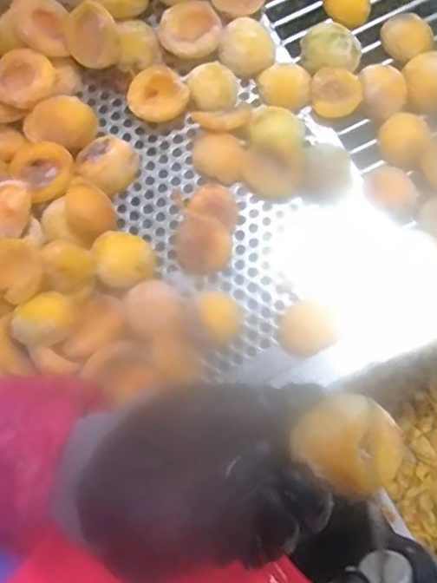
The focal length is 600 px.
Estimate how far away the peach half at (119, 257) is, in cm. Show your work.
Endpoints: (93, 257), (156, 257)
Physical size ≈ 5.9 cm
Size in the image = 156 - 93 = 63 px
Depth = focal length * physical size / size in the image = 600 * 5.9 / 63 = 56.2 cm
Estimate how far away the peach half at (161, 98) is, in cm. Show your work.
Endpoints: (126, 94), (189, 94)
Physical size ≈ 6.4 cm
Size in the image = 189 - 126 = 63 px
Depth = focal length * physical size / size in the image = 600 * 6.4 / 63 = 61.0 cm
